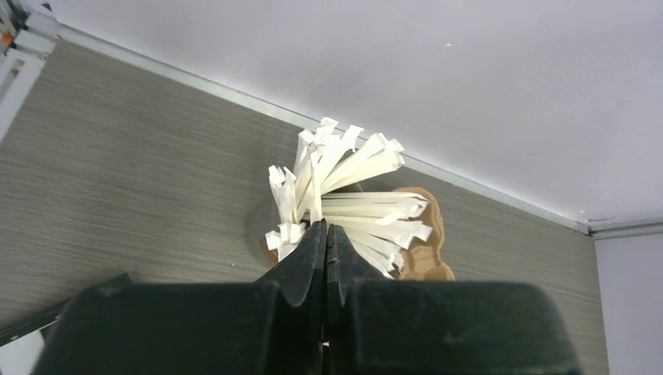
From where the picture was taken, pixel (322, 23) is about 38.5 centimeters away.
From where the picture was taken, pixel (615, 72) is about 38.4 centimeters away.
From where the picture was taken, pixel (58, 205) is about 37.9 centimeters away.
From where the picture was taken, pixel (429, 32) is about 37.5 centimeters away.
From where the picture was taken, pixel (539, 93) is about 43.4 centimeters away.
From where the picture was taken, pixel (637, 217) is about 73.7 centimeters away.
